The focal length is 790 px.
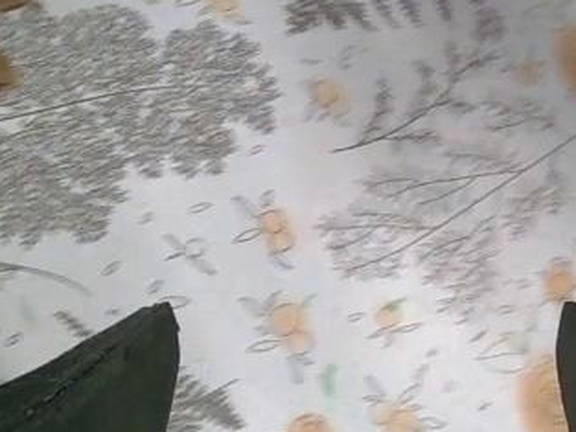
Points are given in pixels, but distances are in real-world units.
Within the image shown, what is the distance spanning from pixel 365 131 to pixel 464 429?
0.126 metres

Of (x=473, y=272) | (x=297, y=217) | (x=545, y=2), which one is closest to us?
(x=297, y=217)

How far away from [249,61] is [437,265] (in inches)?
4.36

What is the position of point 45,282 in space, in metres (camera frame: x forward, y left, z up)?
(0.264, 0.077, -0.021)

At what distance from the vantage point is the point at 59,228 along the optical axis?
0.886 ft

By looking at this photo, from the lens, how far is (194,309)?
0.279 meters

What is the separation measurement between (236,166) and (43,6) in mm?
86

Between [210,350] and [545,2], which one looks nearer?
[210,350]

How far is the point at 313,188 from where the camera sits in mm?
309

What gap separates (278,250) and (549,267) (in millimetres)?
129

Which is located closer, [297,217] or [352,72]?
[297,217]

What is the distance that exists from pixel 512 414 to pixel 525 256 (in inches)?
2.72

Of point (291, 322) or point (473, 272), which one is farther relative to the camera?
point (473, 272)

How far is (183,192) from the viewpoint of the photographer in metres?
0.289

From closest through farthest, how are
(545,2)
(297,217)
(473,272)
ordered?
1. (297,217)
2. (473,272)
3. (545,2)

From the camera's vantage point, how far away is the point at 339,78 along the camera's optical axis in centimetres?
32.7

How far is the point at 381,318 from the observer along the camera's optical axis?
305 mm

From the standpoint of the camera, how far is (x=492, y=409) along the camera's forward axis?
0.313m

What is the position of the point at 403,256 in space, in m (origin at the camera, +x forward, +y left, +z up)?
(0.316, -0.048, -0.016)

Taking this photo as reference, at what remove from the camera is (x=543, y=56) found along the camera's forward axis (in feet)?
1.230

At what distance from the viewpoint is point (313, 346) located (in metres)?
0.292

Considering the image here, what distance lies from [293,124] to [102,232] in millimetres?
86

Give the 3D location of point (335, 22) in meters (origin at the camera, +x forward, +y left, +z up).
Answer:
(0.333, -0.021, 0.081)
